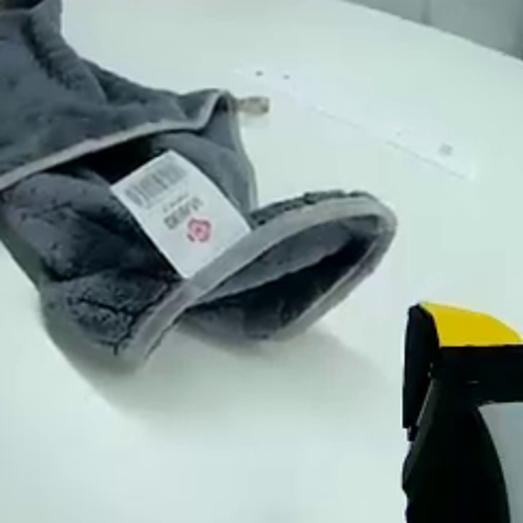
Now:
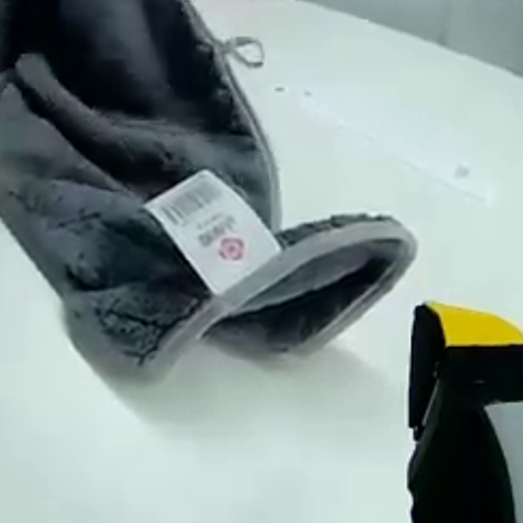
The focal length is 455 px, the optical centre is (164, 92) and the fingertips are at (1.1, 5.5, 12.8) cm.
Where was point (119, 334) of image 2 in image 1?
[91, 323]
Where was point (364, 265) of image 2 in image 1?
[344, 246]
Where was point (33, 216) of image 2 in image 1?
[8, 208]
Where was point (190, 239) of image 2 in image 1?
[156, 222]
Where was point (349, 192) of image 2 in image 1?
[326, 172]
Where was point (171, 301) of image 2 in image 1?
[141, 287]
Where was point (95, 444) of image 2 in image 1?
[73, 437]
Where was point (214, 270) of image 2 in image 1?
[181, 252]
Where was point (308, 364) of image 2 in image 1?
[289, 350]
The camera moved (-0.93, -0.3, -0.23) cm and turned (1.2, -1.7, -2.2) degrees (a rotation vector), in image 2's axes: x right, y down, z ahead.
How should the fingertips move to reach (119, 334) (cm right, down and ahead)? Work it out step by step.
Same point in image 1: (91, 323)
Lens distortion: too large to triangulate
Estimated depth ≈ 17.4 cm
Right of the camera ≈ -1.9 cm
Down from the camera ≈ 10.4 cm
From the fingertips = (right, down, depth) − fingertips = (-1.9, 10.4, 17.4) − (1.1, 5.5, 12.8) = (-3.0, 4.9, 4.6) cm
Would closing now pinch that exact spot? no
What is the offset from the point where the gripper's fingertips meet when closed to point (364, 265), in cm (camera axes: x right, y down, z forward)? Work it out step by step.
Same point in image 1: (344, 246)
Lens distortion: too large to triangulate
Estimated depth ≈ 16.5 cm
Right of the camera ≈ 8.3 cm
Down from the camera ≈ 7.2 cm
From the fingertips = (right, down, depth) − fingertips = (8.3, 7.2, 16.5) − (1.1, 5.5, 12.8) = (7.2, 1.7, 3.7) cm
Would closing now pinch that exact spot? no
